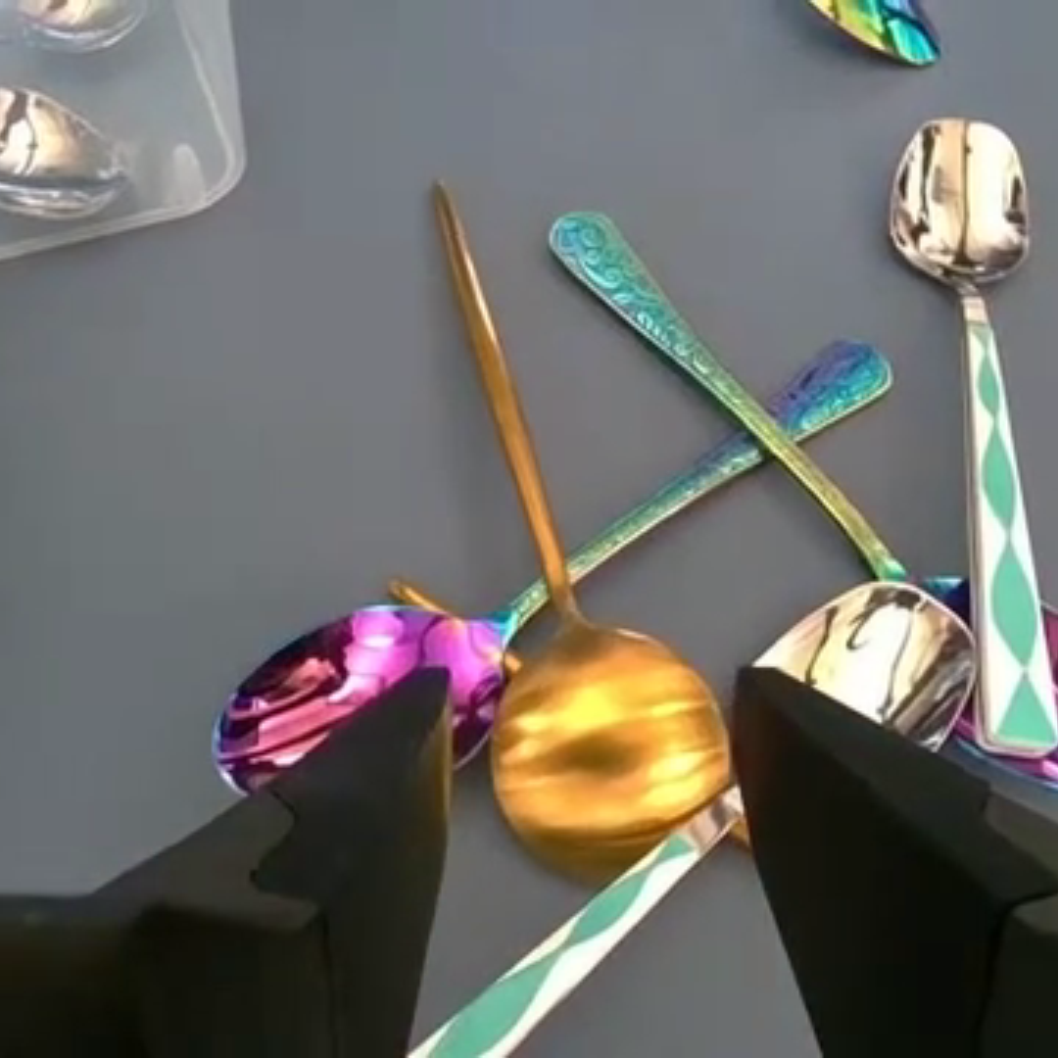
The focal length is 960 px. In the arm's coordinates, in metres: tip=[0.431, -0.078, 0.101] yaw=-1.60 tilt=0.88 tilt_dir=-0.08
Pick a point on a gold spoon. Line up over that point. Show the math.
Gold spoon: pixel (603, 747)
Spot straight below the gripper: (523, 881)
Error right in the picture ≈ 0.015 m
Error up in the picture ≈ 0.023 m
Picture right, in the arm's axes = (cos(yaw), sin(yaw)) = (cos(-1.60), sin(-1.60)) = (-0.029, -1.000)
Picture up, in the arm's axes = (-sin(yaw), cos(yaw)) = (1.000, -0.029)
Move = error right * picture right + error up * picture up = 0.015 * (-0.029, -1.000) + 0.023 * (1.000, -0.029) = (0.023, -0.016) m
Target = tip + move = (0.431, -0.078) + (0.023, -0.016) = (0.454, -0.094) m
Length of the move = sqrt(0.023^2 + (-0.016)^2) = 0.028 m
Lined up already (within 0.02 m)? 0.028 >= 0.02, so no
